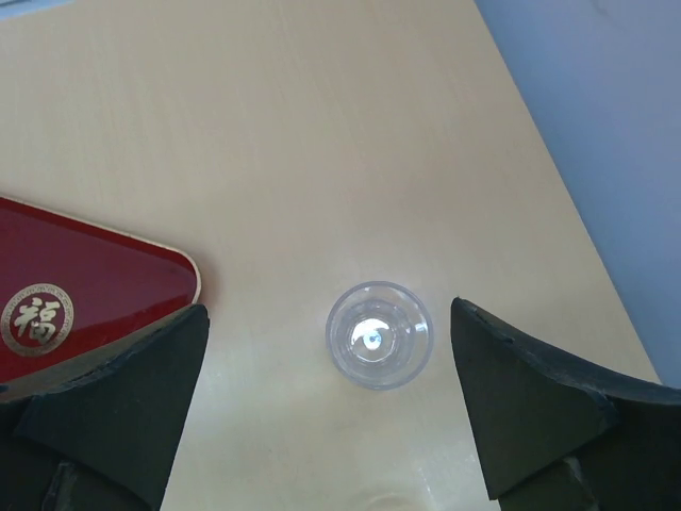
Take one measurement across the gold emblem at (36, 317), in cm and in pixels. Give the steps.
True size ≈ 5.5 cm
Edges: (36, 284), (36, 356)
Size in the image = 356 - 284 = 72 px
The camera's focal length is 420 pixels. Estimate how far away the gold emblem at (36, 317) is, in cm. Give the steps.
Depth = focal length · true size / size in the image = 420 · 5.5 / 72 = 32.1 cm
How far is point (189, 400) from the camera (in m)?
0.13
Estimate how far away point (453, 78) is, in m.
0.38
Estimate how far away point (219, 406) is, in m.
0.31
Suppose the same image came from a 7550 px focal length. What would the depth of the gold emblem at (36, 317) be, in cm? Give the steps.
Depth = focal length · true size / size in the image = 7550 · 5.5 / 72 = 576.7 cm
